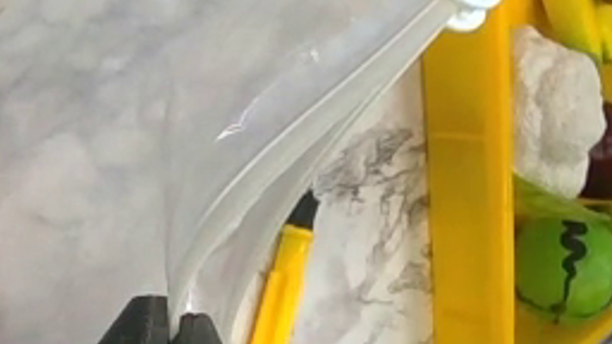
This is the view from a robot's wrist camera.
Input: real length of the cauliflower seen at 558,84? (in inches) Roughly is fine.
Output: It's about 4 in long.
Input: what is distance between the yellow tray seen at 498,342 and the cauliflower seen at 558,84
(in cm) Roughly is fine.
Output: Around 17 cm, point to point.
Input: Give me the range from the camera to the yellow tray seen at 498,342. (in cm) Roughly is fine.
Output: Roughly 61 cm.
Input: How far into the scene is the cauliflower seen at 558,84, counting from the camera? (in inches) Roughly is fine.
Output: Around 22 in.
